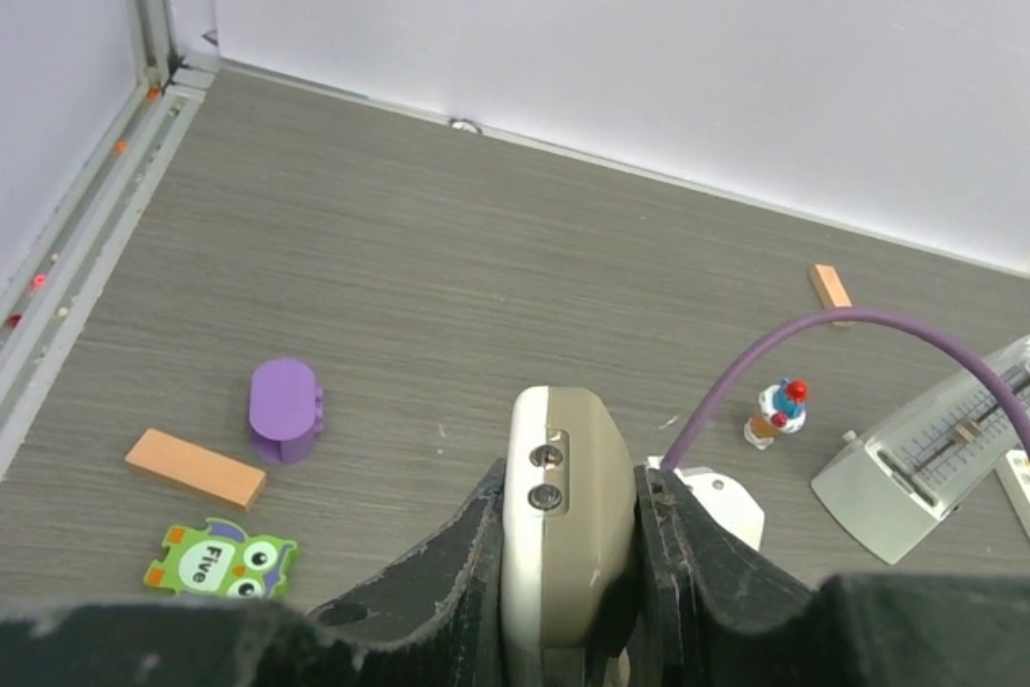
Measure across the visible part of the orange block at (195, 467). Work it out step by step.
Actual size ≈ 8.1 cm
Endpoints: (133, 444), (259, 491)
Size in pixels = √((259 - 133)² + (491 - 444)²) = 134 px
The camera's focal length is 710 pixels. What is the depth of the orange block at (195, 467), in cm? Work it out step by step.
Distance = focal length × actual size / size in pixels = 710 × 8.1 / 134 = 42.9 cm
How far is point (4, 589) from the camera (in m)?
0.369
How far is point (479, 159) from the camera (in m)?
0.707
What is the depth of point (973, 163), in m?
0.828
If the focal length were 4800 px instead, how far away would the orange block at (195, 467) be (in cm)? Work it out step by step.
Distance = focal length × actual size / size in pixels = 4800 × 8.1 / 134 = 290.1 cm
